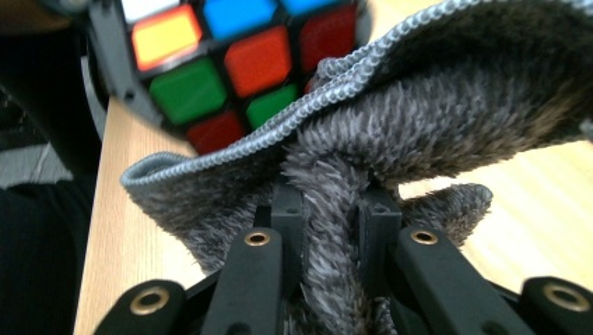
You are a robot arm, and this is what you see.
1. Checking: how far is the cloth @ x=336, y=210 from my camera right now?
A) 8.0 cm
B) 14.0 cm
A
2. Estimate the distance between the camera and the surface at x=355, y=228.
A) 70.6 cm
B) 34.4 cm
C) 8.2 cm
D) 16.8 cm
C
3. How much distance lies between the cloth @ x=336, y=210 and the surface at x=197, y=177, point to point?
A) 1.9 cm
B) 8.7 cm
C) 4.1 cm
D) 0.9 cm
C
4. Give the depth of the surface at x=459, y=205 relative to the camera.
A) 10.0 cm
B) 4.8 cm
A
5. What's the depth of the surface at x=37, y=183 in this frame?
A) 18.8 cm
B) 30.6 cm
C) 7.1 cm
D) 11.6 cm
B
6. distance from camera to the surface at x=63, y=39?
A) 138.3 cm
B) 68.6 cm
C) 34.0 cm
C
